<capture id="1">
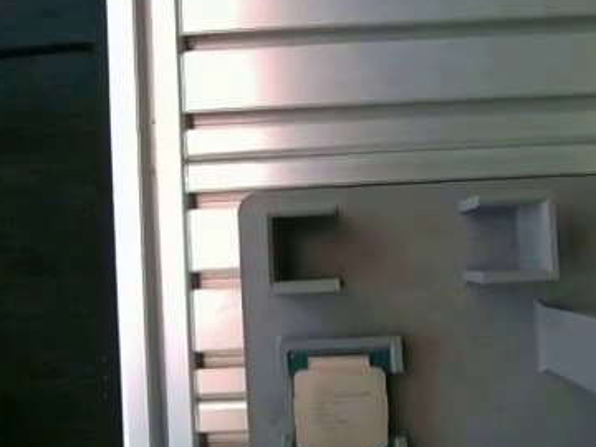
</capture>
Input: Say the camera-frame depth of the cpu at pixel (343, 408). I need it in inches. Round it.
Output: 12 in
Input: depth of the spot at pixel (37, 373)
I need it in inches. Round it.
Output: 46 in
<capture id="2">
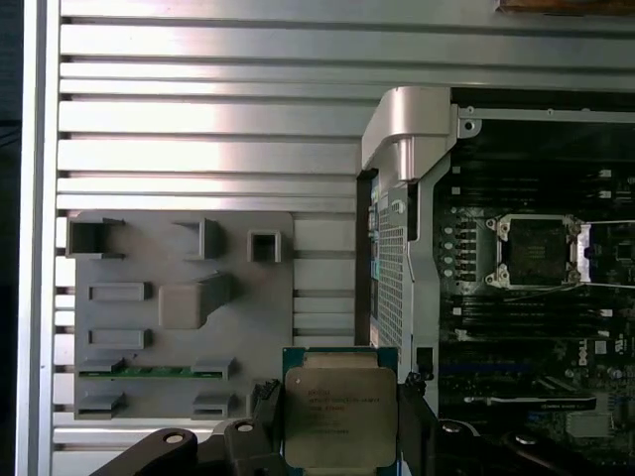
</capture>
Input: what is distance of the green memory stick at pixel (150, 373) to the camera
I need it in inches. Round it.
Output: 15 in
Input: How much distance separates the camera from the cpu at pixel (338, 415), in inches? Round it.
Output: 6 in
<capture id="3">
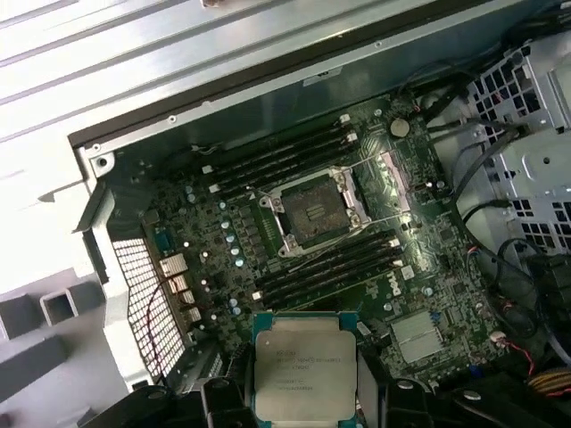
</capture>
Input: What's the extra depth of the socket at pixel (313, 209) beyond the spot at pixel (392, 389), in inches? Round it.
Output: 10 in
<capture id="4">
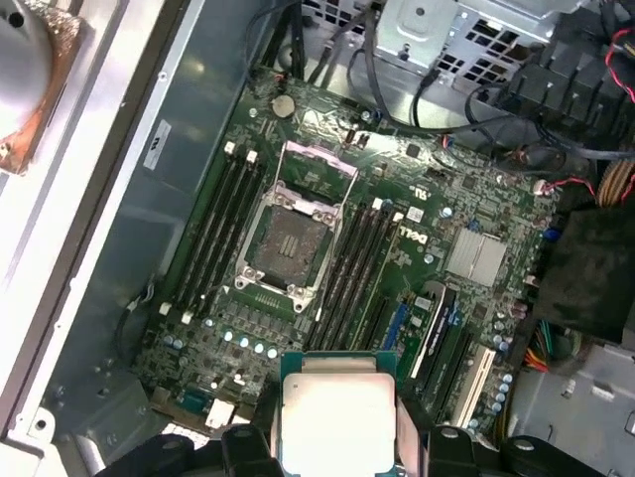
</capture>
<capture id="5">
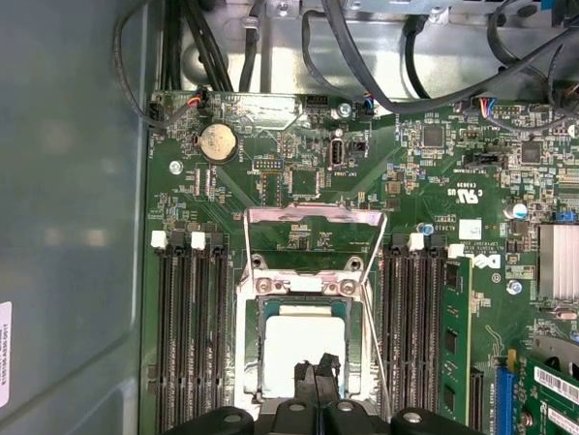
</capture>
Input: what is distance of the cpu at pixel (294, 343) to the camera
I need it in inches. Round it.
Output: 8 in
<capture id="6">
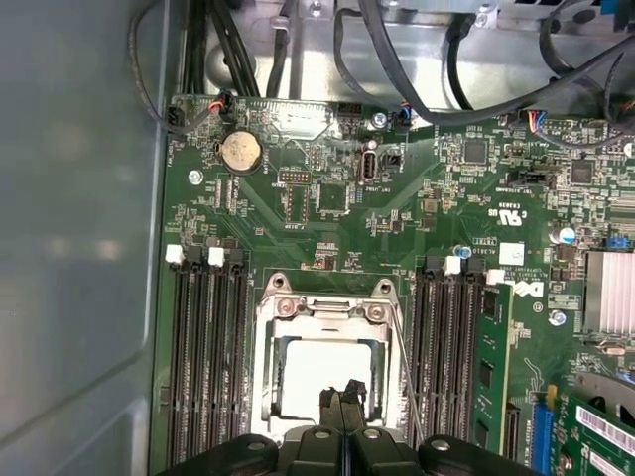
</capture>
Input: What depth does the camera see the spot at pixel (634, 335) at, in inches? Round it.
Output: 8 in
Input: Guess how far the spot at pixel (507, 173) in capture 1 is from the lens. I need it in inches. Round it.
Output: 13 in
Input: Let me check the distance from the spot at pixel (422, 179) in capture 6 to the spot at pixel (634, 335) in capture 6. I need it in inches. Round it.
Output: 5 in
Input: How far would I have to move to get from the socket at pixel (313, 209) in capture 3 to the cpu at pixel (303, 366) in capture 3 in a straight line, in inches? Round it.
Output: 9 in
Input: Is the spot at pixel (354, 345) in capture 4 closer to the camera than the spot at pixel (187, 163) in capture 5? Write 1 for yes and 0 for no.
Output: 0
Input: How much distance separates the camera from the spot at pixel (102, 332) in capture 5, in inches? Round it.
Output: 7 in
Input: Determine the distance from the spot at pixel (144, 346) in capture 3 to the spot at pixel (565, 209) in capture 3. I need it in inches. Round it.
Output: 15 in
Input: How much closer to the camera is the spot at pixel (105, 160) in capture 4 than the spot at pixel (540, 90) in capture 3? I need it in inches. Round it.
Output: 4 in
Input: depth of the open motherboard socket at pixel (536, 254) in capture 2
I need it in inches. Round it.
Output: 15 in
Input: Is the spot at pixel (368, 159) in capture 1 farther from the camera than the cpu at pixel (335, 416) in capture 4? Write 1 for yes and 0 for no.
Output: 1
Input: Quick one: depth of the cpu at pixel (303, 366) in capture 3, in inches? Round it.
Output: 6 in
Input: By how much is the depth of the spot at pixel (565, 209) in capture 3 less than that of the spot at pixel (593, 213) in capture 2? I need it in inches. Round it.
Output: 3 in
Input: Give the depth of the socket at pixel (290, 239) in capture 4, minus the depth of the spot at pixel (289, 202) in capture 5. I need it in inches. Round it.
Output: 5 in
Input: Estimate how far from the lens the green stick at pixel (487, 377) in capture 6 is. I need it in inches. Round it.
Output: 8 in
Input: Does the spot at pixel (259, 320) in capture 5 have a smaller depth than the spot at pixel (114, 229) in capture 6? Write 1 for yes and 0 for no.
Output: 0
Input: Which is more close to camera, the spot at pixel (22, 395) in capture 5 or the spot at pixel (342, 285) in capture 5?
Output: the spot at pixel (22, 395) in capture 5
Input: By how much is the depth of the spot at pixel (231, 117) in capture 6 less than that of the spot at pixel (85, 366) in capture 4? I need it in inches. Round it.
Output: 2 in
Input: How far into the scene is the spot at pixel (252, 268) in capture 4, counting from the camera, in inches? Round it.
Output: 14 in
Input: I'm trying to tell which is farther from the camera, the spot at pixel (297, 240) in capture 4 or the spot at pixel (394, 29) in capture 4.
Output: the spot at pixel (297, 240) in capture 4
